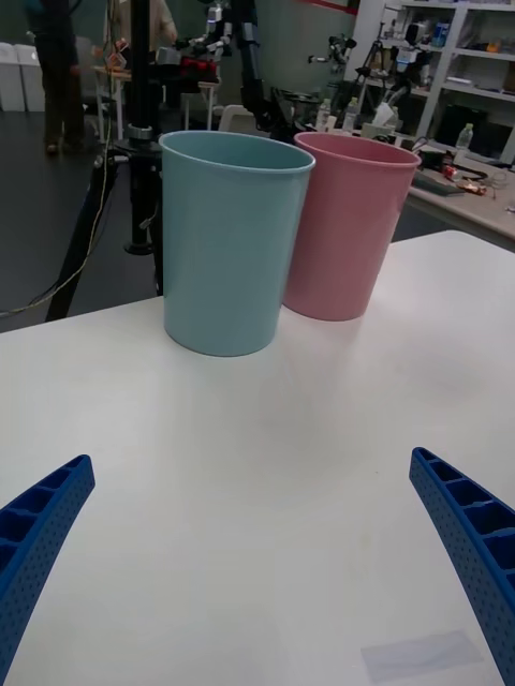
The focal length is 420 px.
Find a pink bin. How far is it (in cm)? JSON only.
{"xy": [353, 200], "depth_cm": 50.1}
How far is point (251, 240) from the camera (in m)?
0.42
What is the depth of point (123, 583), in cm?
28.3
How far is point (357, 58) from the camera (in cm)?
714.4
